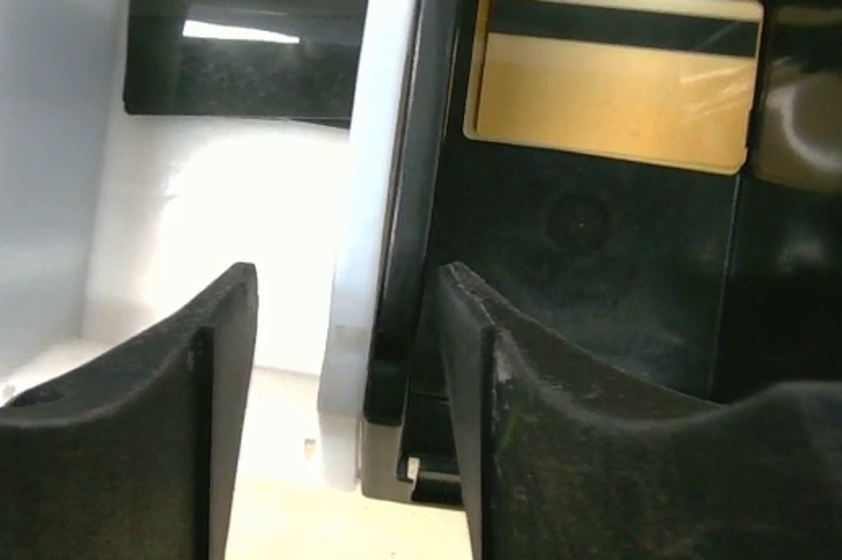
Query: From the camera, which is not to the right of the other, the glossy black card at 248,36 or the gold card at 614,85?
Result: The glossy black card.
Query: Bucketing x into two bins where bin 0 is the right half, which does the gold card at 614,85 fall in, column 1 or column 0?
Result: Column 0.
Query: Compared with the spot now at the image centre, does the tray at 17,168 slip out of the picture earlier or later when the camera turns right?
Result: Earlier.
Query: Would it be wrong to say the part of the tray at 17,168 is in the left half of the picture?
Result: No.
Query: Poking the glossy black card at 248,36 so it moves toward the image's vertical centre line: right or left side?
Result: Left.
